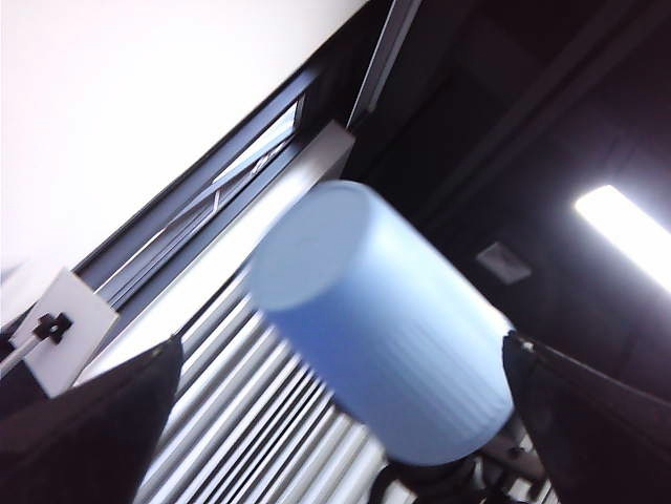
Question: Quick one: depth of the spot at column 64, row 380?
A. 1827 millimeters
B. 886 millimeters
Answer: B

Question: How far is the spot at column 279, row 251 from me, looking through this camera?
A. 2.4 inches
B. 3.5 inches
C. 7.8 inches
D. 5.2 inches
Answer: C

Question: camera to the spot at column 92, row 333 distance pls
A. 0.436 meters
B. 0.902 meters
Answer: B

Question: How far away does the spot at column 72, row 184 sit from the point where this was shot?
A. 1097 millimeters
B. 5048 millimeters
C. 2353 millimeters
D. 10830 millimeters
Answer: A

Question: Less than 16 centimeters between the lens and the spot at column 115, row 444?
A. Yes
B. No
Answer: A

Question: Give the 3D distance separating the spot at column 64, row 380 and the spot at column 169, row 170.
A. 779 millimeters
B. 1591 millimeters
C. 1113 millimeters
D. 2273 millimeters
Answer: A

